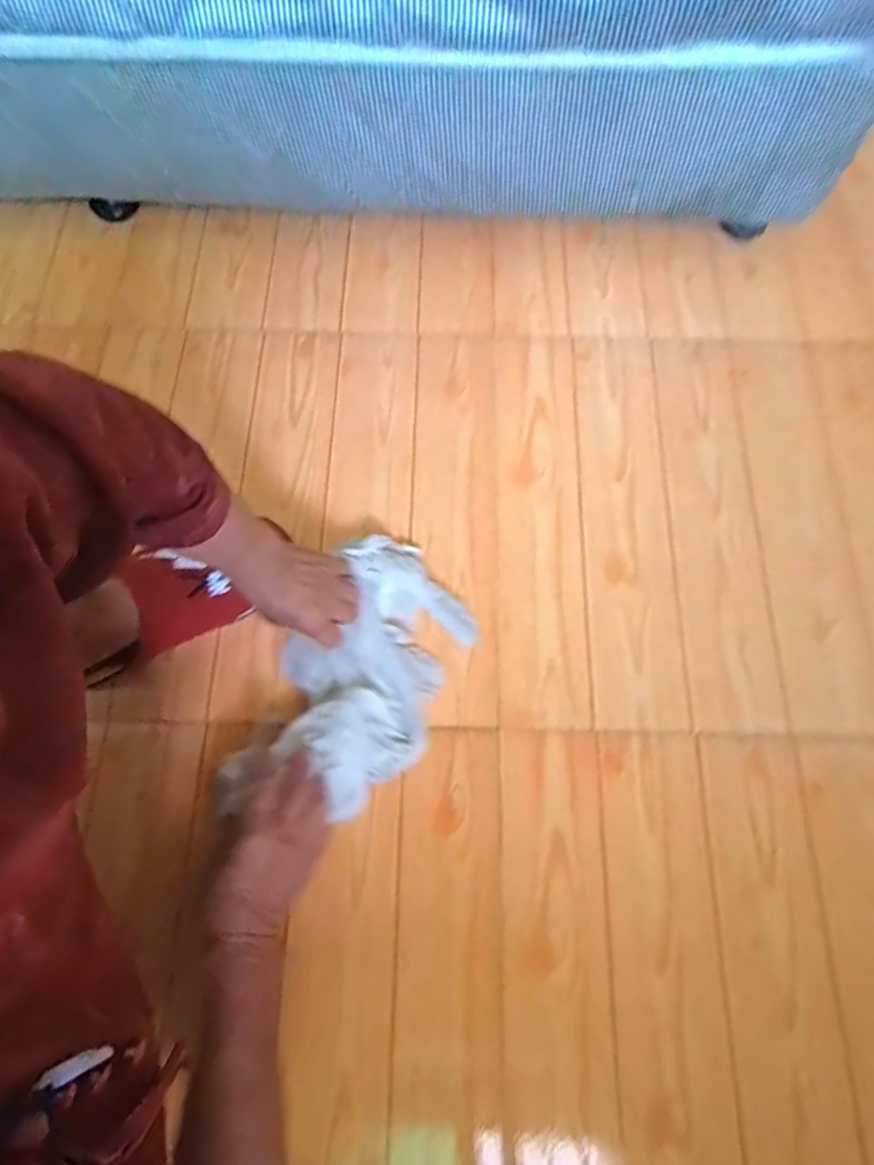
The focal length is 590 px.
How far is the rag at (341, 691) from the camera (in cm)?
60.2
